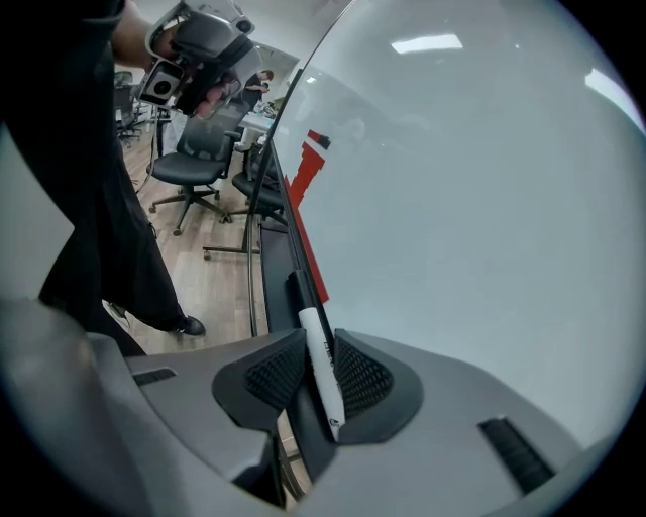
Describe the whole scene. A gripper with dark textured pads holds a white and black marker beside a large glossy whiteboard. To the left, a person in dark clothes holds a grey and black device, and office chairs stand on a wood-look floor behind them. Another person is visible in the background.
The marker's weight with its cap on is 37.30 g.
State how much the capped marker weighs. The capped marker weighs 37.30 g.
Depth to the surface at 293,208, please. Roughly 0.240 metres.
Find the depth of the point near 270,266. Looks like 0.170 metres.
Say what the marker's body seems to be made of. The marker's body seems to be made of plastic.
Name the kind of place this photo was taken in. An office or workroom
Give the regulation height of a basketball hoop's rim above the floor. A regulation basketball rim is 10 feet, or about 3.05 metres, above the floor.
